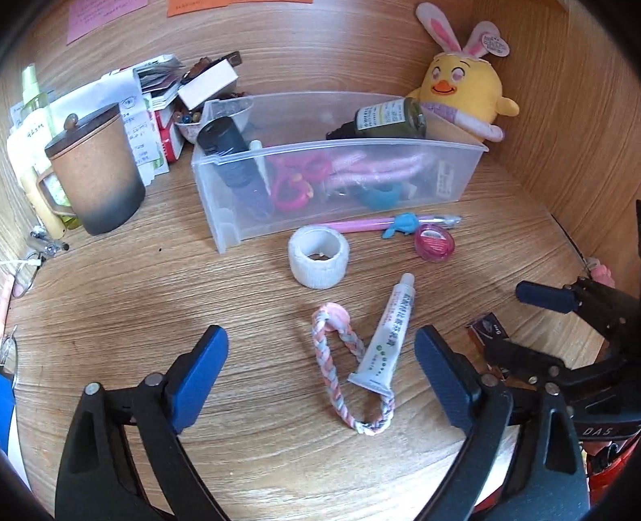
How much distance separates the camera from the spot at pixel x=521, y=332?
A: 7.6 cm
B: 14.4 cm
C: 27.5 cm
B
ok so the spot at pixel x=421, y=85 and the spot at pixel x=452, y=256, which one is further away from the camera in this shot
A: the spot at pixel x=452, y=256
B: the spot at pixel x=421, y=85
B
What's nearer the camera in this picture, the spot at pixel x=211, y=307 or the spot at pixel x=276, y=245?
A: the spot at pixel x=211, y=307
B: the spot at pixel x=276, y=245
A
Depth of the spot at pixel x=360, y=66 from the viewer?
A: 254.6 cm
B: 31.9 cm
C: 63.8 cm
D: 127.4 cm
B
